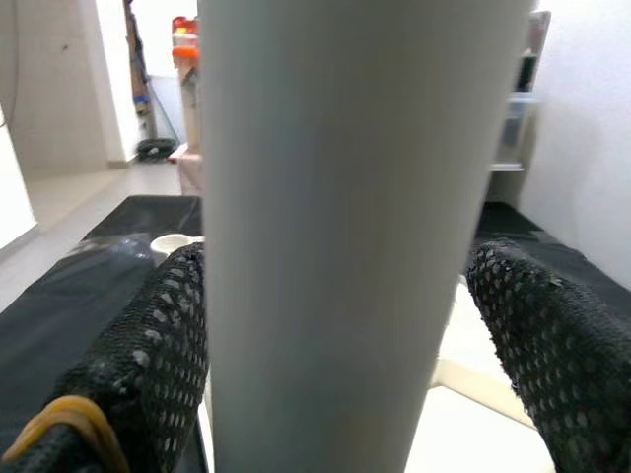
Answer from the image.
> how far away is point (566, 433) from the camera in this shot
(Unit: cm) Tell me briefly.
Seen from the camera, point (566, 433) lies at a depth of 6.5 centimeters.
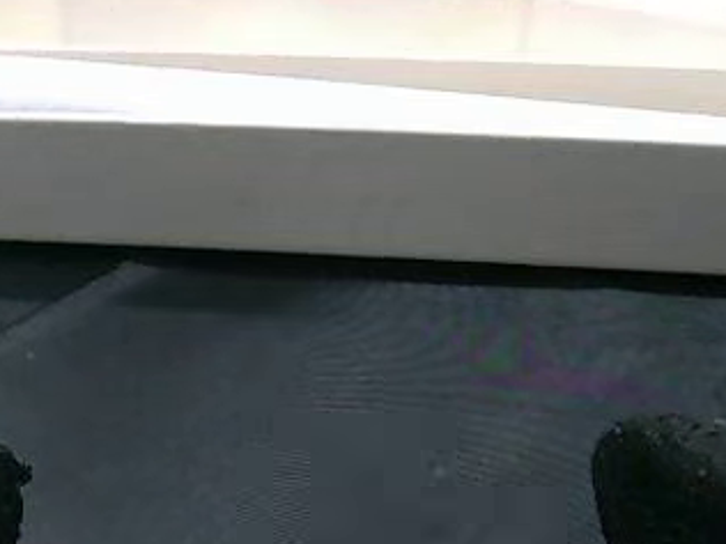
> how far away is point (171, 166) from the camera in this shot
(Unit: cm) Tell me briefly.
Seen from the camera, point (171, 166) lies at a depth of 22.4 centimeters.
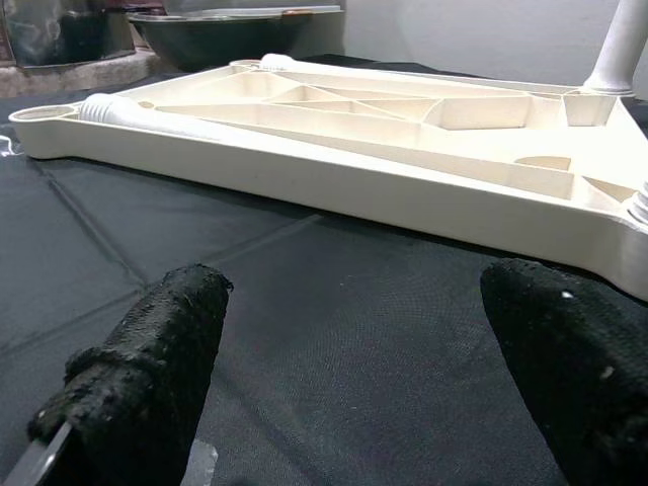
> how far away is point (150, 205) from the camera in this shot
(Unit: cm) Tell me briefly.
Seen from the camera, point (150, 205) lies at a depth of 29.5 centimeters.
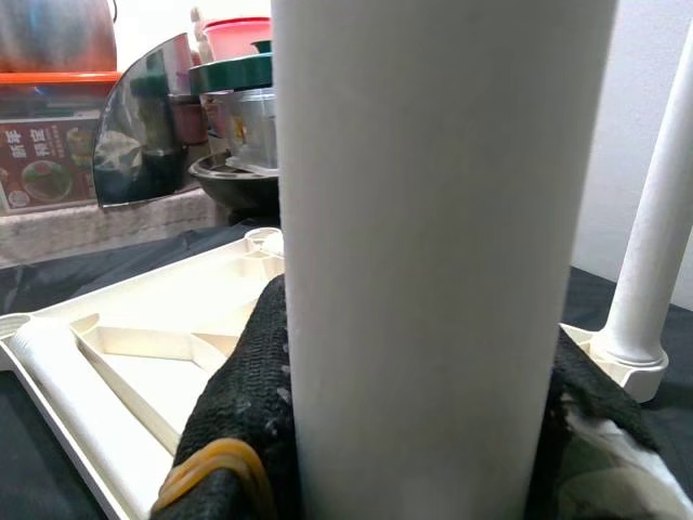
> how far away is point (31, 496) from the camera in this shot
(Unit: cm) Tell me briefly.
Seen from the camera, point (31, 496) lies at a depth of 30.0 centimeters.
